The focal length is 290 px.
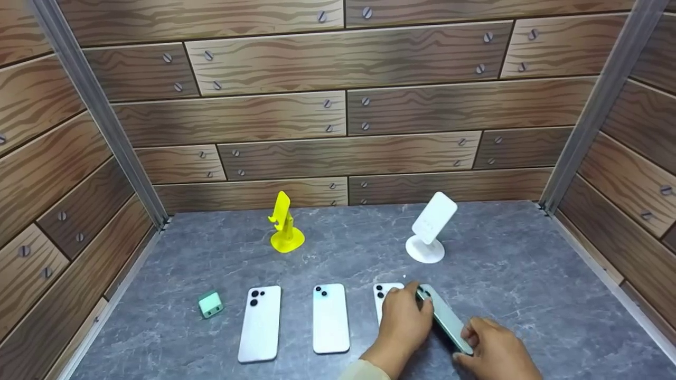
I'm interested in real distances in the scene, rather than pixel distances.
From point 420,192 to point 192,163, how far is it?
2.195ft

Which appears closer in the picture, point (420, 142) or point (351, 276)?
point (351, 276)

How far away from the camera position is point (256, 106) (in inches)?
28.05

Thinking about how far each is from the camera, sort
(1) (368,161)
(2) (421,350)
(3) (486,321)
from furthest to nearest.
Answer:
(1) (368,161) → (2) (421,350) → (3) (486,321)

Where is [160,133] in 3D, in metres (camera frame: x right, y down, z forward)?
(-0.442, -0.134, 0.759)

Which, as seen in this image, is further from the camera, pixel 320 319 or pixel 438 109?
pixel 438 109

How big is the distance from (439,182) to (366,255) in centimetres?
31.5

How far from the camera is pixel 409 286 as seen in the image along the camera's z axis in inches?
21.36

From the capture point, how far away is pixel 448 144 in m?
0.772

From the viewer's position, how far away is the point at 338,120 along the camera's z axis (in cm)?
73.1

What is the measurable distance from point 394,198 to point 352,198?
12.8cm

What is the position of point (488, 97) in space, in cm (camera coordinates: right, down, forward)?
(39.1, -21.1, 69.7)

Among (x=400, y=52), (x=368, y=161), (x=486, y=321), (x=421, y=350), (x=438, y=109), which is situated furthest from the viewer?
(x=368, y=161)

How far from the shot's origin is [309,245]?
0.769 meters

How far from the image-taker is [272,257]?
0.741 m

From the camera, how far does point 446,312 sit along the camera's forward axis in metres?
0.575

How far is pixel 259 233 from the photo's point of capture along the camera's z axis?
814 millimetres

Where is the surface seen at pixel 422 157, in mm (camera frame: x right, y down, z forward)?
(264, -75, 798)

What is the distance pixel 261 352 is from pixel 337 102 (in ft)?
1.855

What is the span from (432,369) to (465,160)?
528mm

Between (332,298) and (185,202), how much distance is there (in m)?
0.557

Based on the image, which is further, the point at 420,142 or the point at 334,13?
the point at 420,142

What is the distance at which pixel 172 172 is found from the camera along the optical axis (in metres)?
0.837
